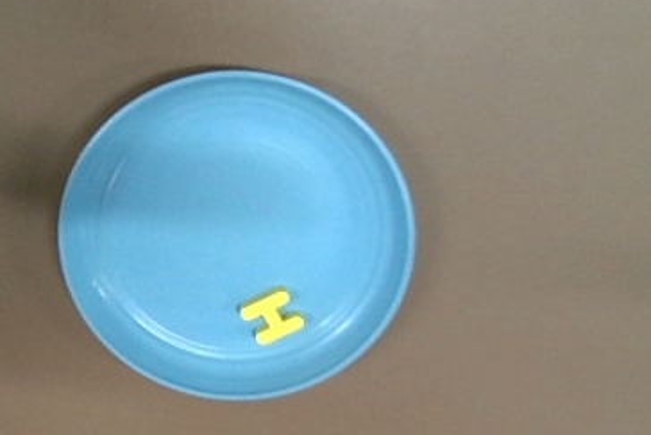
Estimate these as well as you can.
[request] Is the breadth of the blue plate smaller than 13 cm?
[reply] No.
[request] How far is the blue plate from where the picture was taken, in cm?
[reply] Approximately 39.7 cm.
